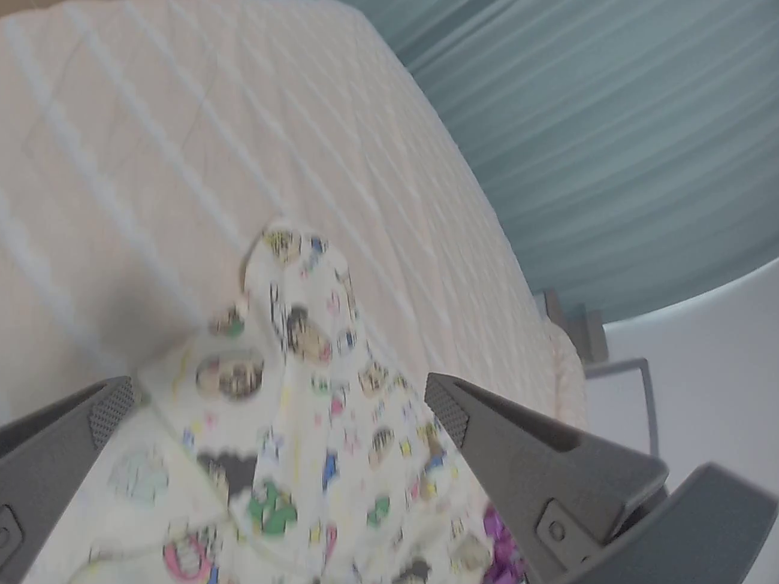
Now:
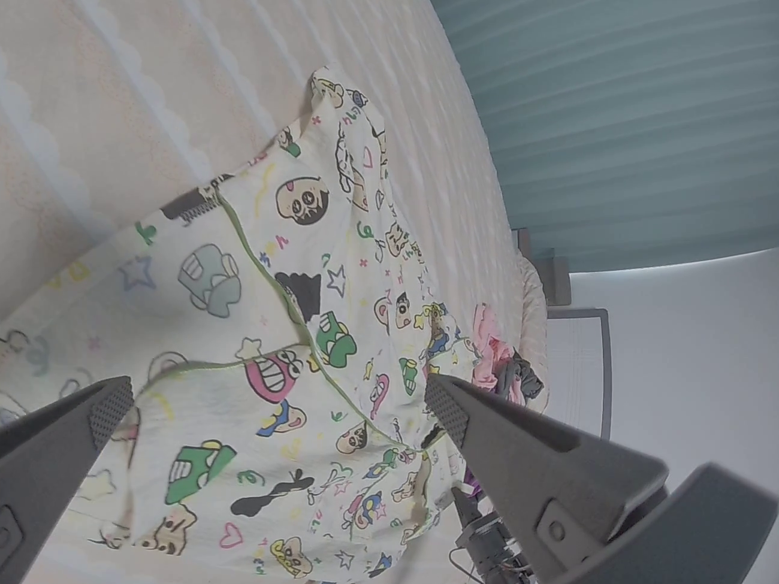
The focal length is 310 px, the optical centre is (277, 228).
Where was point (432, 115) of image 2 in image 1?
[425, 226]
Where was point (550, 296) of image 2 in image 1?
[586, 356]
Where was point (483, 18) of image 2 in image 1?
[475, 88]
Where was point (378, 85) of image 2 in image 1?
[354, 224]
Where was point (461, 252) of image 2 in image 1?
[469, 365]
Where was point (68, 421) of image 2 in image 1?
on the gripper
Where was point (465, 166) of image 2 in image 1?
[471, 262]
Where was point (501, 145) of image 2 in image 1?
[513, 212]
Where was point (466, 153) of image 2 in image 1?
[470, 246]
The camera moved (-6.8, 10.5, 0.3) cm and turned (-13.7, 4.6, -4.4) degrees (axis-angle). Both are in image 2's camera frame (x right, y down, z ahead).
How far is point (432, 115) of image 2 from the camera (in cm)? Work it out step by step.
Same point in image 1: (425, 226)
Lens distortion: too large to triangulate
Depth ≈ 55.3 cm
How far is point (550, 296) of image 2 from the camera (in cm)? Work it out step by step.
Same point in image 1: (586, 356)
Lens distortion: too large to triangulate
Depth ≈ 135.7 cm
